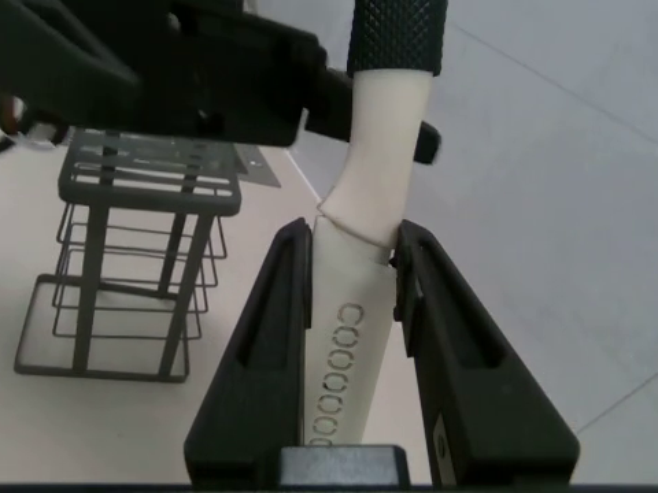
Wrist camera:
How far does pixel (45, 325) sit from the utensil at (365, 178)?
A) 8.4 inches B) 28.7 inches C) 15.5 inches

C

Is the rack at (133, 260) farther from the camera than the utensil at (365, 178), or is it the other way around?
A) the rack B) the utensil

A

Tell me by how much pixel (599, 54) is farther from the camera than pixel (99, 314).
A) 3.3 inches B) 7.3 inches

A

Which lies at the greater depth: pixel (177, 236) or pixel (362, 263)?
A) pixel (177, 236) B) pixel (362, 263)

A

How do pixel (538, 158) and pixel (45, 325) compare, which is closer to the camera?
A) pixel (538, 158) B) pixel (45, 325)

B

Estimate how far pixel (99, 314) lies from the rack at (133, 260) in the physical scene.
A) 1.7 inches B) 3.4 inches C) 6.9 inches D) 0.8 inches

B

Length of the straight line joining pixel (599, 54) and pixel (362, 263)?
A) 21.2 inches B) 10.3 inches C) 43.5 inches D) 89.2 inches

A

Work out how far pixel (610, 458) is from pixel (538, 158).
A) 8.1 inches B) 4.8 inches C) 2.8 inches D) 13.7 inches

D

